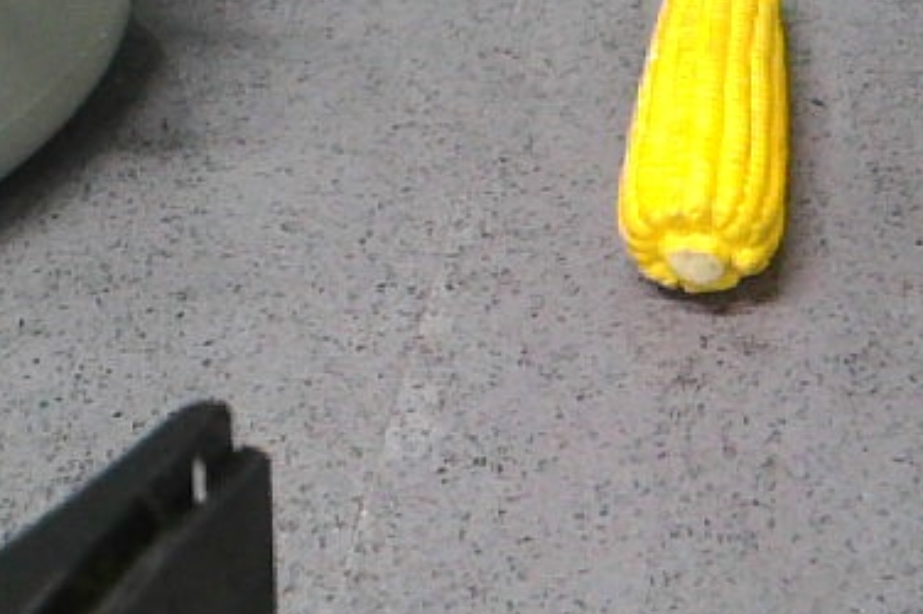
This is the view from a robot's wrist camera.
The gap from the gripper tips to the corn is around 10 inches.
